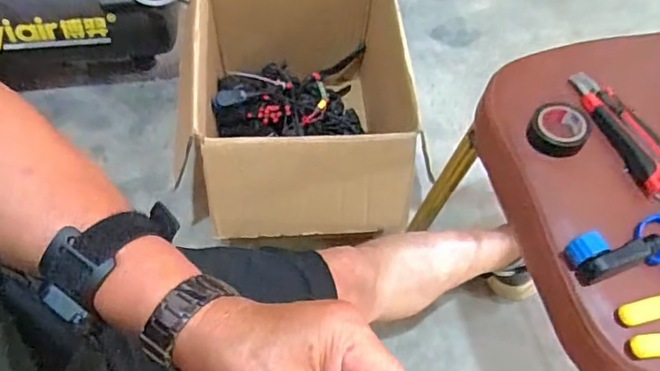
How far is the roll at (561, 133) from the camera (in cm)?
51.6
